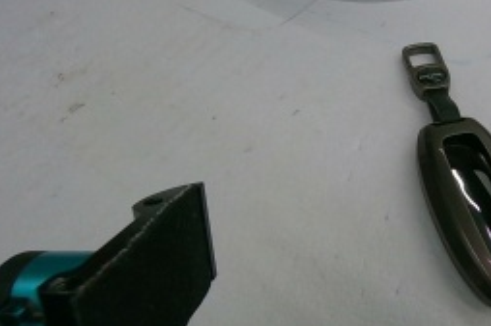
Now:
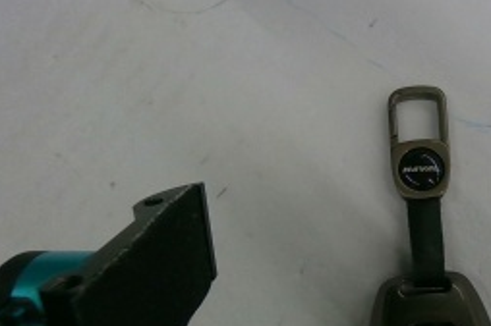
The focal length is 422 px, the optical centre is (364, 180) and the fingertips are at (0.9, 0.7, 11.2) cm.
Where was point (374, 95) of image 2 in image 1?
[391, 54]
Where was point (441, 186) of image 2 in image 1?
[446, 82]
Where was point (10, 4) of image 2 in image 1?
[137, 36]
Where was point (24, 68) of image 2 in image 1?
[146, 65]
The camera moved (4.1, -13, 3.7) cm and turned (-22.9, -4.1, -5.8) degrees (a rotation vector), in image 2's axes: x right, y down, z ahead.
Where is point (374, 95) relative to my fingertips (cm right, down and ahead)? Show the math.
In image 1: (391, 54)
Lens distortion: small
Corrected for the turn = (391, 54) rotated by (22.9, 4.1, 5.8) degrees = (458, -164)
Disparity in y = -164 − 95 = -259 px
Pixels from centre = -164 − 180 = -344 px
Depth = (focal length × move down − pixels from centre × move ahead) ÷ disparity = (422 × (-13) − (-344) × 3.7) ÷ (-259) = (-5486 − (-1272.8)) ÷ (-259) = -4213.2 ÷ (-259) = 16.3 cm
Right of the camera = (x − centre x) × depth ÷ focal length = (374 − 364) × 16.3 ÷ 422 = 0.4 cm
Down from the camera = (y − centre y) × depth ÷ focal length = (95 − 180) × 16.3 ÷ 422 = -3.3 cm
From the fingertips = (right, down, depth) − fingertips = (0.4, -3.3, 16.3) − (0.9, 0.7, 11.2) = (-0.5, -4.0, 5.1) cm
Between the fingers? no
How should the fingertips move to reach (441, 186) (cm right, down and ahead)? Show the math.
In image 1: (446, 82)
Lens distortion: small
Corrected for the turn = (446, 82) rotated by (22.9, 4.1, 5.8) degrees = (520, -117)
Disparity in y = -117 − 186 = -303 px
Pixels from centre = -117 − 180 = -297 px
Depth = (focal length × move down − pixels from centre × move ahead) ÷ disparity = (422 × (-13) − (-297) × 3.7) ÷ (-303) = (-5486 − (-1098.9)) ÷ (-303) = -4387.1 ÷ (-303) = 14.5 cm
Right of the camera = (x − centre x) × depth ÷ focal length = (441 − 364) × 14.5 ÷ 422 = 2.6 cm
Down from the camera = (y − centre y) × depth ÷ focal length = (186 − 180) × 14.5 ÷ 422 = 0.2 cm
From the fingertips = (right, down, depth) − fingertips = (2.6, 0.2, 14.5) − (0.9, 0.7, 11.2) = (1.7, -0.5, 3.3) cm
Between the fingers? no
